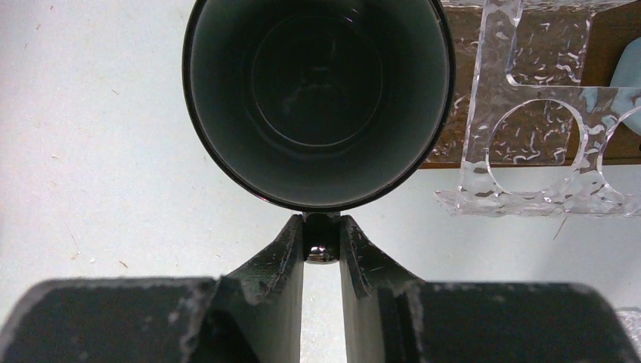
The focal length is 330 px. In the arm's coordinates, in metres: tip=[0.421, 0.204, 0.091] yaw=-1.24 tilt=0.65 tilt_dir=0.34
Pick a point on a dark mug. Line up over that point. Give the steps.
Dark mug: at (319, 76)
Spot straight below the gripper: (322, 220)
Offset right in the image: about -0.002 m
Offset up in the image: about 0.067 m
Image right, in the arm's axes = (cos(yaw), sin(yaw)) = (cos(-1.24), sin(-1.24)) = (0.325, -0.946)
Image up, in the arm's axes = (-sin(yaw), cos(yaw)) = (0.946, 0.325)
Move = offset right * image right + offset up * image up = -0.002 * (0.325, -0.946) + 0.067 * (0.946, 0.325) = (0.063, 0.024) m
New position = tip + move = (0.421, 0.204) + (0.063, 0.024) = (0.484, 0.228) m
Distance to move = sqrt(0.063^2 + 0.024^2) = 0.067 m
Lined up already (within 0.02 m)? 0.067 >= 0.02, so no
